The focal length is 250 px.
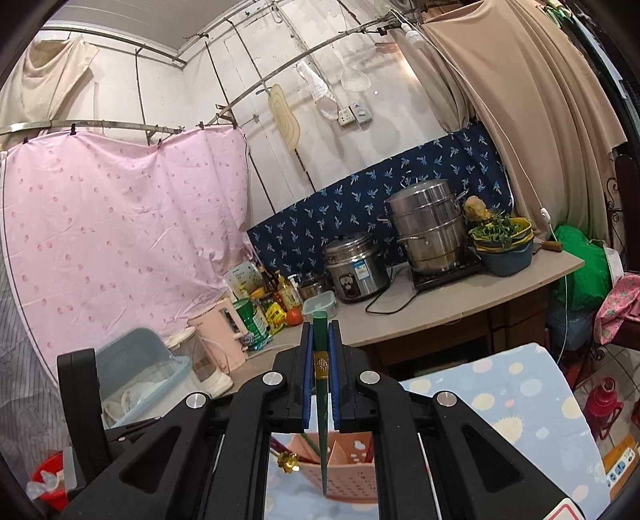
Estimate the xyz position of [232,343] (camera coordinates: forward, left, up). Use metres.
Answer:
(0.849, 0.329, -0.274)

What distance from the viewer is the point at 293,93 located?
3.949ft

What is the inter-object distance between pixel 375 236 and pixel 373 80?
90.3cm

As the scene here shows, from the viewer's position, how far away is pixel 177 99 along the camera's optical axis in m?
1.212

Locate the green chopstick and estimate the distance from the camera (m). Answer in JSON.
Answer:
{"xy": [322, 400], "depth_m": 0.113}

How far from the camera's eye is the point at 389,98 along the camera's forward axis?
1087 mm

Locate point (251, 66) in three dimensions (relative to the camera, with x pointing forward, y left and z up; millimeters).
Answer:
(1196, 466, 1351)

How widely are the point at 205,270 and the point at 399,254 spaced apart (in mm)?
991

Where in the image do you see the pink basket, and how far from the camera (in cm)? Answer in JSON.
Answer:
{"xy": [352, 476], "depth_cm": 24.2}

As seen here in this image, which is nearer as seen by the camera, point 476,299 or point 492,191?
point 476,299

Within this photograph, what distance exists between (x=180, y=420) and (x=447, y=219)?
901 mm

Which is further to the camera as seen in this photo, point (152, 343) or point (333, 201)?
point (333, 201)

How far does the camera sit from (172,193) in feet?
3.313

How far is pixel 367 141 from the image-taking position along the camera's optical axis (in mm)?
1201

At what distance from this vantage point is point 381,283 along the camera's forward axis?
3.446 feet

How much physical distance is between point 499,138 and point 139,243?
1.561m

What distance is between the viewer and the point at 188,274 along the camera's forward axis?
961 millimetres

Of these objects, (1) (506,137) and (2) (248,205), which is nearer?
(1) (506,137)

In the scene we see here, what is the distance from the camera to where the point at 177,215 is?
3.326 ft
